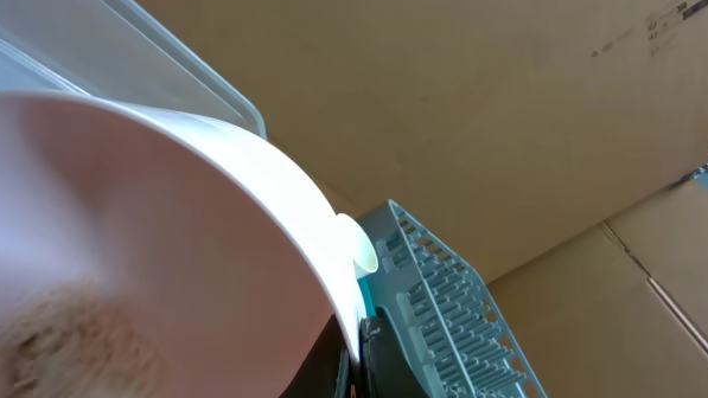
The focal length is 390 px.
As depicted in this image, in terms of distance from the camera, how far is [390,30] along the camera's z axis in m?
0.570

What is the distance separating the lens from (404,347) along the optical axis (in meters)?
0.522

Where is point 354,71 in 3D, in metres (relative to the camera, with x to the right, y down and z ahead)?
(0.000, -0.201, 0.605)

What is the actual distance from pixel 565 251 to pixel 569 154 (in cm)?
42.7

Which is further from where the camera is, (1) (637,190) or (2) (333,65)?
(1) (637,190)

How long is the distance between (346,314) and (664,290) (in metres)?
1.242

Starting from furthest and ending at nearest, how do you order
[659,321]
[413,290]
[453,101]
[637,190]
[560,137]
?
[637,190]
[659,321]
[560,137]
[453,101]
[413,290]

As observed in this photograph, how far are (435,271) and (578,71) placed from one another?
1.537 ft

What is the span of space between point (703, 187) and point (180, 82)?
1.318 m

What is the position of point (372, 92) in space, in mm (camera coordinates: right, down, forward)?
(32, -177, 640)

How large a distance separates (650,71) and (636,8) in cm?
17.0

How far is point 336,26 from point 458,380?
19.78 inches

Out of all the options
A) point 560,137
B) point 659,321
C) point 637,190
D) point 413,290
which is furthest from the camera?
point 637,190

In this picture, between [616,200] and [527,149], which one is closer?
[527,149]

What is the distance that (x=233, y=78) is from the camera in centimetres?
56.8

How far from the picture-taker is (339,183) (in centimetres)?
77.0

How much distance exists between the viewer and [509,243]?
109.2 cm

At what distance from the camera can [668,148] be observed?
93.6 centimetres

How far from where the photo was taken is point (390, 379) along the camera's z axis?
6.3 centimetres

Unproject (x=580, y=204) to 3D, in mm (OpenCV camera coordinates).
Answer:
(611, 14, 1028)

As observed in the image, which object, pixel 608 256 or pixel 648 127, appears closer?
pixel 648 127

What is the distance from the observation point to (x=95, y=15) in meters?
0.308

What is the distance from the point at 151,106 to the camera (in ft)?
1.218
